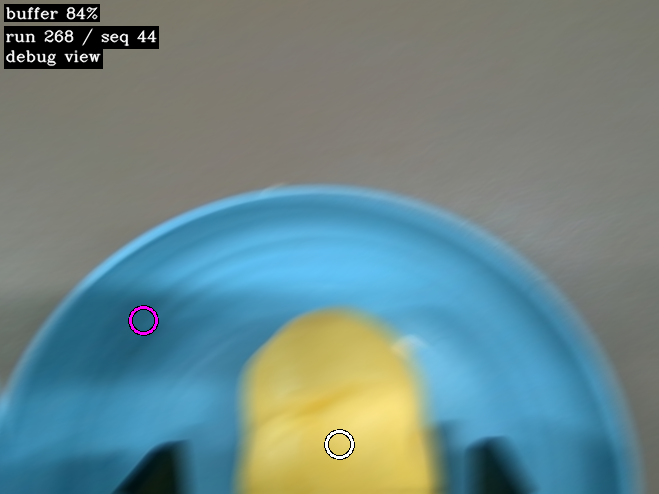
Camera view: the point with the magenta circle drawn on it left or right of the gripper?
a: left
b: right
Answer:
a
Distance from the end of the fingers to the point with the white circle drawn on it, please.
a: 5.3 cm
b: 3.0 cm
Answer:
a
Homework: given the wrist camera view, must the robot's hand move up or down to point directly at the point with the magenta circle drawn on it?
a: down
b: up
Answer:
b
